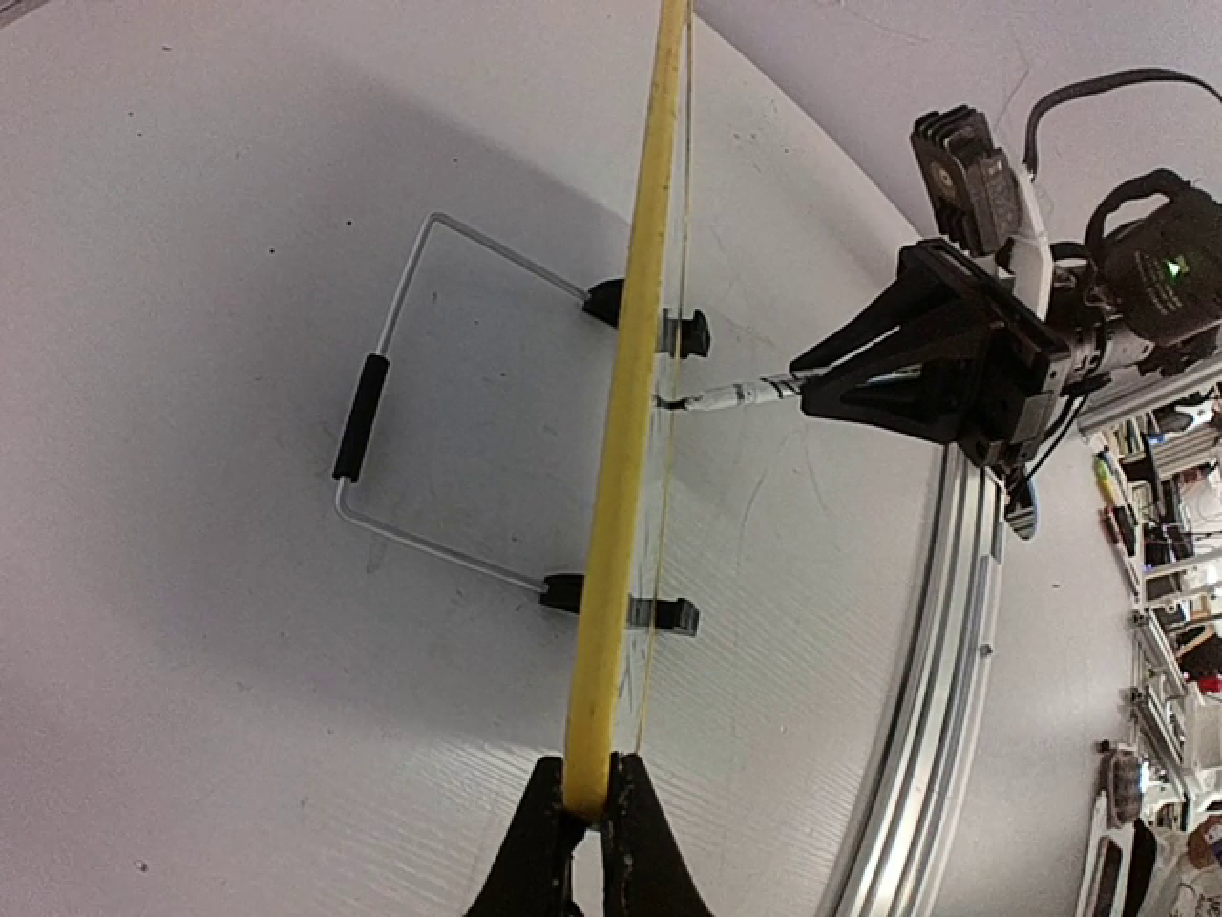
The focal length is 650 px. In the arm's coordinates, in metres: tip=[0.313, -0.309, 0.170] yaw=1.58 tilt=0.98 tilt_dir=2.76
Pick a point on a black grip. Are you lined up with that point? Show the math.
Black grip: at (358, 428)
Where the gripper would land, going straight down: (386, 737)
Error right in the picture ~ -0.025 m
Error up in the picture ~ 0.123 m
Picture right, in the arm's axes = (cos(yaw), sin(yaw)) = (cos(1.58), sin(1.58)) = (-0.009, 1.000)
Picture up, in the arm's axes = (-sin(yaw), cos(yaw)) = (-1.000, -0.009)
Move = error right * picture right + error up * picture up = -0.025 * (-0.009, 1.000) + 0.123 * (-1.000, -0.009) = (-0.123, -0.026) m
Goal = tip + move = (0.313, -0.309) + (-0.123, -0.026) = (0.190, -0.335) m
Length of the move = sqrt((-0.123)**2 + (-0.026)**2) = 0.126 m
Lined up (within 0.02 m)? 0.126 >= 0.02, so no
